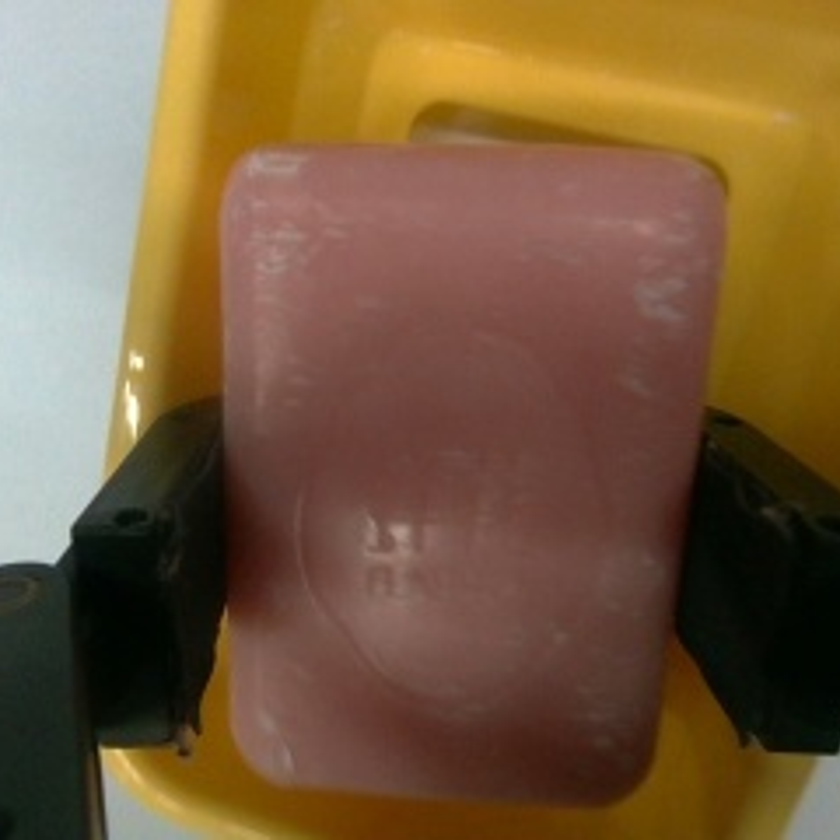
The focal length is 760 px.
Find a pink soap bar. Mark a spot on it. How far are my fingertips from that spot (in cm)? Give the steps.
Where the fingertips would meet: at (426, 463), depth ≈ 11.2 cm
Pink soap bar: at (474, 288), depth ≈ 6.6 cm
Ahead = object depth − fingertip depth = 6.6 − 11.2 = -4.6 cm
Right of the fingertips ≈ 0.1 cm
Down from the fingertips ≈ -1.8 cm
Distance = √(ahead² + right² + down²) = √((-4.6)² + 0.1² + (-1.8)²) = 4.9 cm
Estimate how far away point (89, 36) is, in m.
0.119
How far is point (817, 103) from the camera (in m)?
0.091
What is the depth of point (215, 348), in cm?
8.7
